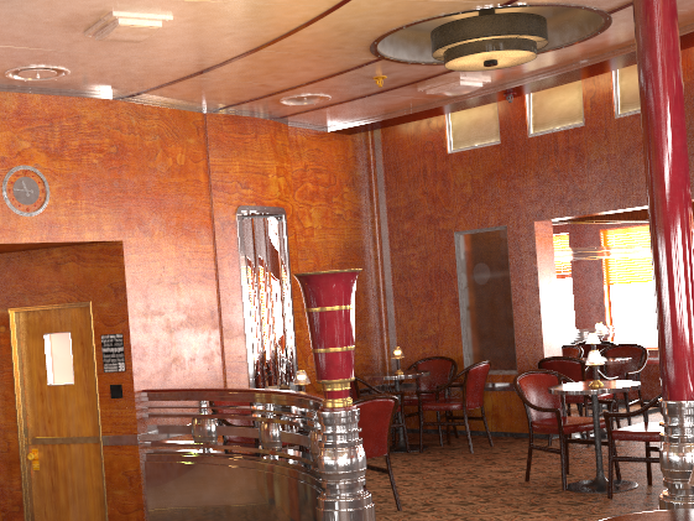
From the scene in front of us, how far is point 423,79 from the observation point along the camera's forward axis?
29.8ft

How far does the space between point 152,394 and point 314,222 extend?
2.97 m

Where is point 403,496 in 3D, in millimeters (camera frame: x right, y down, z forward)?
(413, 1715, 7915)

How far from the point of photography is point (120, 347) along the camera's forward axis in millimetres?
8524

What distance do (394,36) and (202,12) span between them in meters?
2.04

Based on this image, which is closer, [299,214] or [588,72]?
[588,72]

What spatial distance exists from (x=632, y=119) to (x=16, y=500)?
608 centimetres

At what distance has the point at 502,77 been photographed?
30.4 ft

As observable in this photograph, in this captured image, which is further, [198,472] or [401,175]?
[401,175]

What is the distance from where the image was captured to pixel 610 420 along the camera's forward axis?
8.00 m

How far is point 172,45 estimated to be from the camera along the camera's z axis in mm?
7210

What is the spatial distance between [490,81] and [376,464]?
3419 mm

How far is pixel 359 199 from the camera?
1153 cm

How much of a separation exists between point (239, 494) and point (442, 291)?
406 centimetres

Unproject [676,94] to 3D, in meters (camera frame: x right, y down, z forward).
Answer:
(1.58, -0.79, 5.38)

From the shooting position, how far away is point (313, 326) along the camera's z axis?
6.05 metres

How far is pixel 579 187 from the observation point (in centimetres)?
999

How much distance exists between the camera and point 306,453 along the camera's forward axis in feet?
23.8

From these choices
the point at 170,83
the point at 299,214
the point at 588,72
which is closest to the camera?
the point at 170,83

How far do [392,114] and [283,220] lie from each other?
4.91 ft

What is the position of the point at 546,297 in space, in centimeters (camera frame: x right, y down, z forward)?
(188, 35, 1044)

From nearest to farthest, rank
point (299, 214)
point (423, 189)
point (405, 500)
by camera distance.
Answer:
point (405, 500)
point (299, 214)
point (423, 189)
